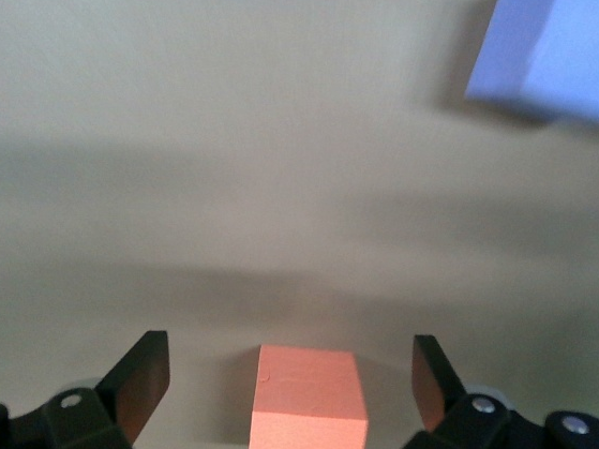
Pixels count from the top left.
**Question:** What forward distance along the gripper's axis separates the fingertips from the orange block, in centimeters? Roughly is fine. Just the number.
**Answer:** 4

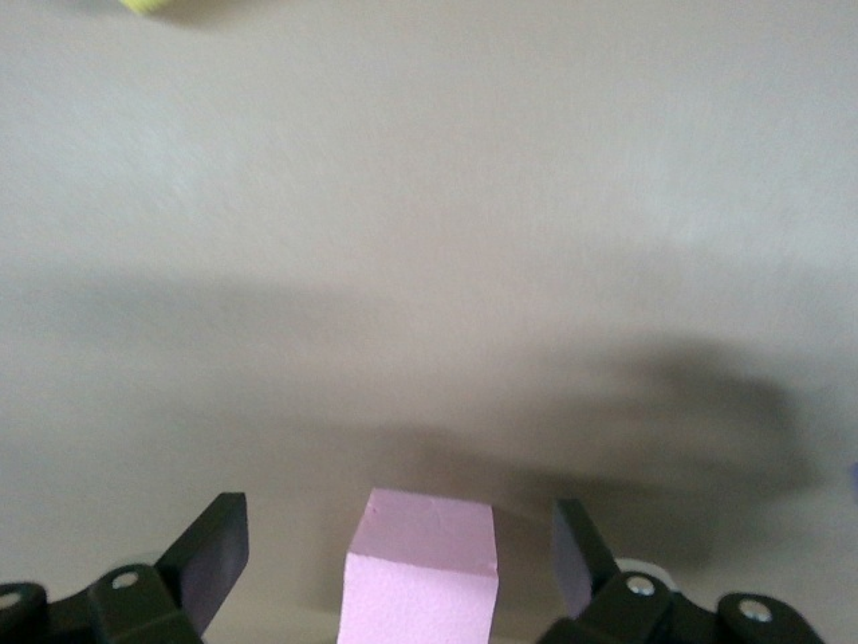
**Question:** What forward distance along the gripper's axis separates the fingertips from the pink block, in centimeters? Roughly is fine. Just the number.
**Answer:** 3

